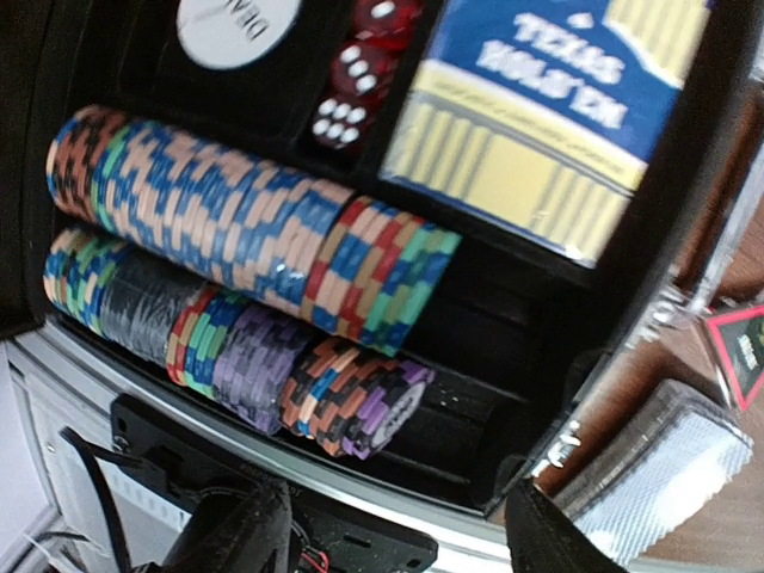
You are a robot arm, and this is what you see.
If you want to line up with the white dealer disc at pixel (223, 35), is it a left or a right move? Left
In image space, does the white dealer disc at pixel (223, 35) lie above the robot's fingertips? Yes
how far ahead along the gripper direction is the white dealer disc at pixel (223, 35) 7.0 centimetres
